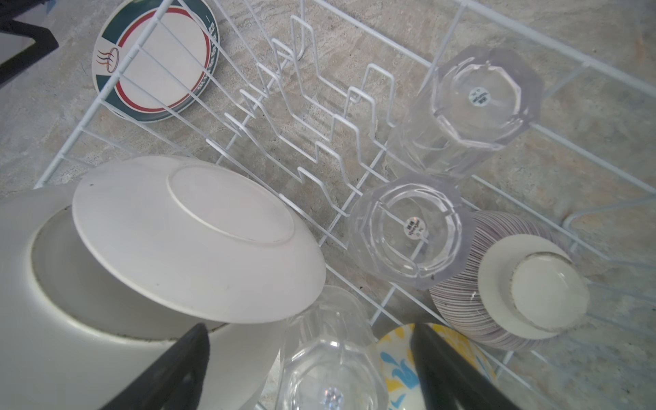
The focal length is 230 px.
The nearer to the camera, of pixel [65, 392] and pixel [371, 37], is pixel [65, 392].
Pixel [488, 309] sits 169 millimetres from the camera.
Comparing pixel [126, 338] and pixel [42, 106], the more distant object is pixel [42, 106].
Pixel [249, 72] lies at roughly 298 millimetres from the camera.
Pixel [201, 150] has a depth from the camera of 293 millimetres.
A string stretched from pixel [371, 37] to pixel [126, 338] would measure 348 millimetres.
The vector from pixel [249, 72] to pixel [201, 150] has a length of 113 millimetres.
